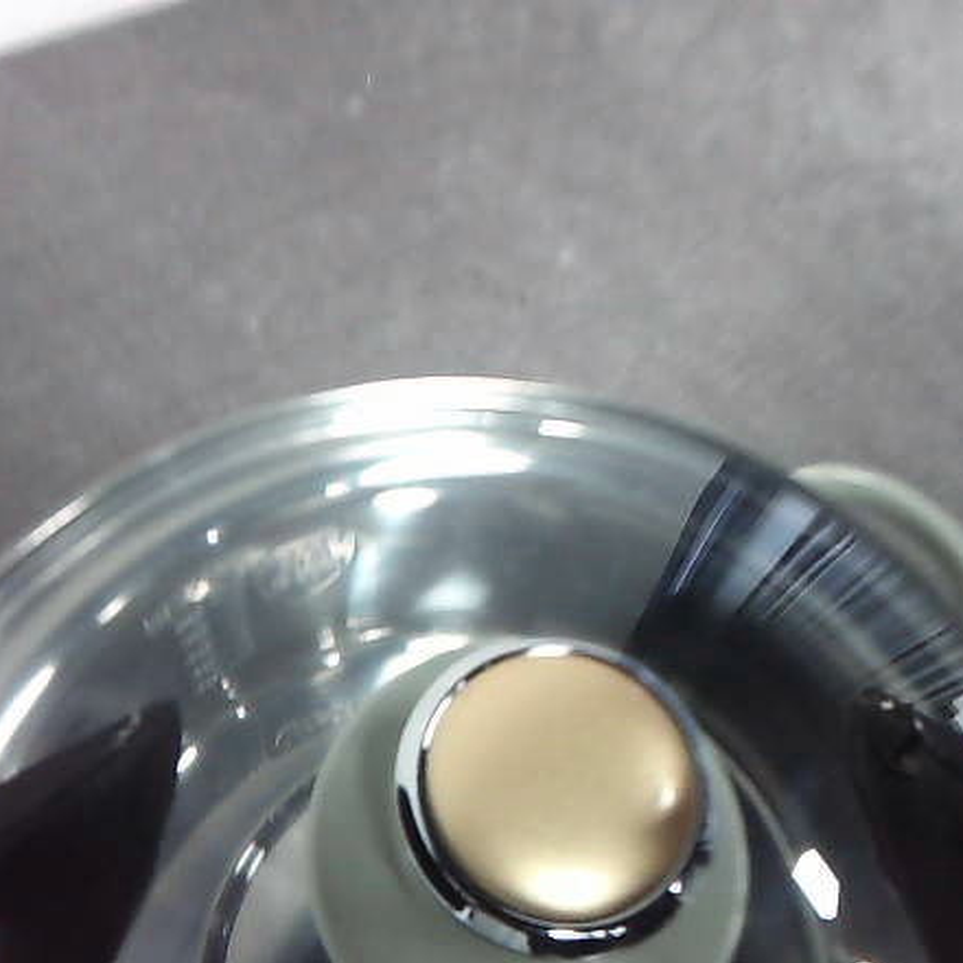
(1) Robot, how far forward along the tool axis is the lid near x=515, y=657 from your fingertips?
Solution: 1.0 inches
